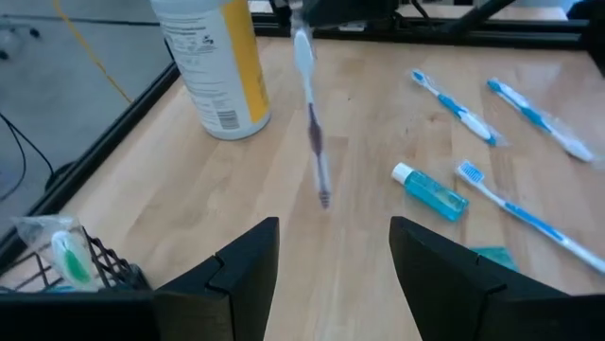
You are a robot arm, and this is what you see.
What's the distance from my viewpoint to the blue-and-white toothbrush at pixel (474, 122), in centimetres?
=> 42.6 cm
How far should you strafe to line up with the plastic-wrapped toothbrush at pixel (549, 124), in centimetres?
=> right 32.0 cm
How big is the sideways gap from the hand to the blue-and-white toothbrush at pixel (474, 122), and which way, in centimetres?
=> right 22.5 cm
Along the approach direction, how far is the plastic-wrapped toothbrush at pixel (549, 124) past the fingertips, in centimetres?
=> 31.3 cm
